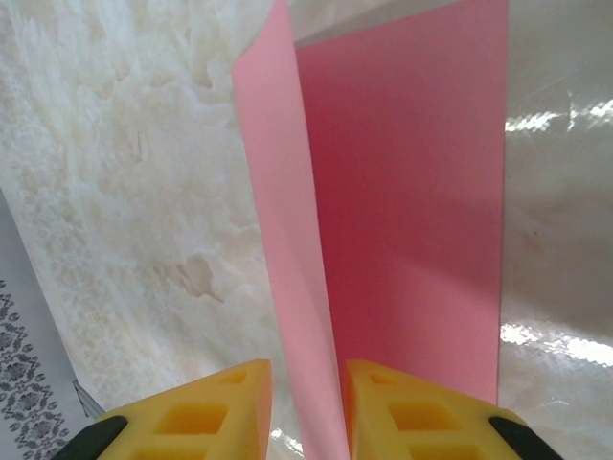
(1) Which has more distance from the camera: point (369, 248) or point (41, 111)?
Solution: Point (41, 111)
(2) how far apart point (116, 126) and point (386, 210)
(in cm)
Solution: About 18.2 cm
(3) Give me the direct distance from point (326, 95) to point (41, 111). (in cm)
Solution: About 29.5 cm
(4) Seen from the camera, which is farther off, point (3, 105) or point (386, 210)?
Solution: Point (3, 105)
